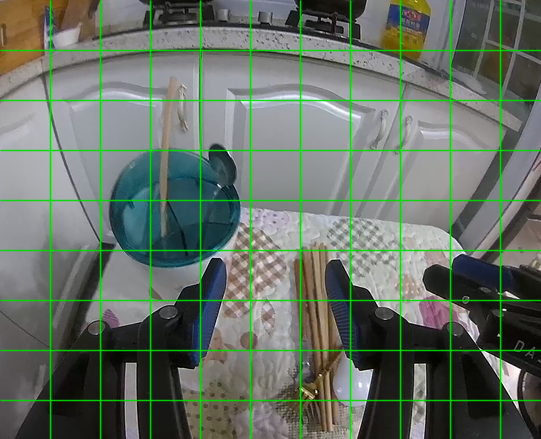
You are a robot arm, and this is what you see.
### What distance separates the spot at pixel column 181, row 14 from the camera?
517 millimetres.

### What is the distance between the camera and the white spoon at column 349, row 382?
About 211 millimetres from the camera.

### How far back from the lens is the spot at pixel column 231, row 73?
Close to 431 millimetres.

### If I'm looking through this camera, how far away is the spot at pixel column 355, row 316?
Maybe 80 millimetres.

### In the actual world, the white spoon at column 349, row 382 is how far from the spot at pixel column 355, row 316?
Close to 196 millimetres.

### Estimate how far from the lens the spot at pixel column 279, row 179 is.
Depth: 624 millimetres.

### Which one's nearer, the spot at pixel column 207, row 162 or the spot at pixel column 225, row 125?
The closer one is the spot at pixel column 207, row 162.

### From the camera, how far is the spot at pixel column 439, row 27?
671 millimetres.

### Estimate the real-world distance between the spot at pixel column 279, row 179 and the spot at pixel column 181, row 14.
589 millimetres

